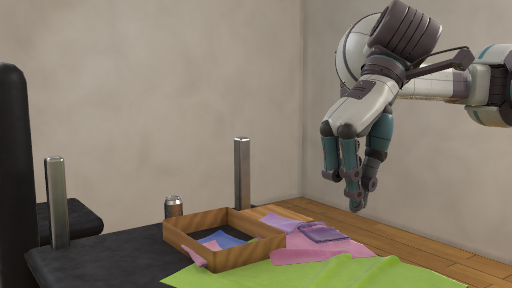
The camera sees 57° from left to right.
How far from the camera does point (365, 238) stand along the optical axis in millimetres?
3717

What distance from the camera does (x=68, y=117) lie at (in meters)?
3.49

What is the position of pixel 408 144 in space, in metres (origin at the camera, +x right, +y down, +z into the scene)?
(1.228, 0.004, 3.793)

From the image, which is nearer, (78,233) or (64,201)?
(64,201)

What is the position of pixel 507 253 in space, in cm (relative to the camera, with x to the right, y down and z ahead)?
(171.7, 74.8, 321.7)

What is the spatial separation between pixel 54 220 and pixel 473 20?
301.7 centimetres

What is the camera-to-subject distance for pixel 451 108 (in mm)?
3454

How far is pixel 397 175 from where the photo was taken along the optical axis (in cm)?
391.1

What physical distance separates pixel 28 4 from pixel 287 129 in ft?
8.30

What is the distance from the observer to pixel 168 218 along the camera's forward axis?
57.36 inches

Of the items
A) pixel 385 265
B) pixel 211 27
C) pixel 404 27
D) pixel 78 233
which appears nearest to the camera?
pixel 404 27

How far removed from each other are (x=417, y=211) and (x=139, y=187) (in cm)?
226.8

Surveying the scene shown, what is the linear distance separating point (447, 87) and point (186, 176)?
313.8 centimetres

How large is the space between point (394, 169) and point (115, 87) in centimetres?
235.7

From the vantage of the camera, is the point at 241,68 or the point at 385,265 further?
the point at 241,68

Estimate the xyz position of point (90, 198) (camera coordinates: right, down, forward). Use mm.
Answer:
(-1287, 424, 3664)

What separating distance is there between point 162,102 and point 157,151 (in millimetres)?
411

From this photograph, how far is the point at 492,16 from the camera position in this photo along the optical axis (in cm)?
314.7

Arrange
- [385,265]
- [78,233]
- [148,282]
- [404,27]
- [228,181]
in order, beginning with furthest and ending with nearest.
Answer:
1. [228,181]
2. [78,233]
3. [385,265]
4. [148,282]
5. [404,27]

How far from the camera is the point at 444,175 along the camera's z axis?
11.660 feet

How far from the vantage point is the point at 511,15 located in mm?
3047

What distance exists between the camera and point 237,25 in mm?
4235
